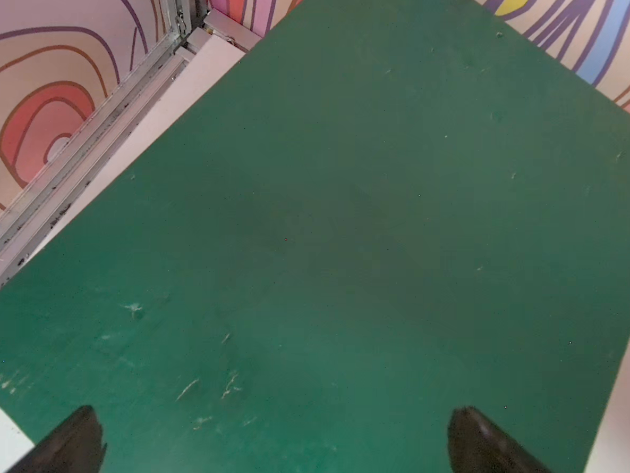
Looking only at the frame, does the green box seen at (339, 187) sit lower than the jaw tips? no
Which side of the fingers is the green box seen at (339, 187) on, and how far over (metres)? right by 0.036
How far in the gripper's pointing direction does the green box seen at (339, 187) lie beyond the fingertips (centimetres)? 11.5
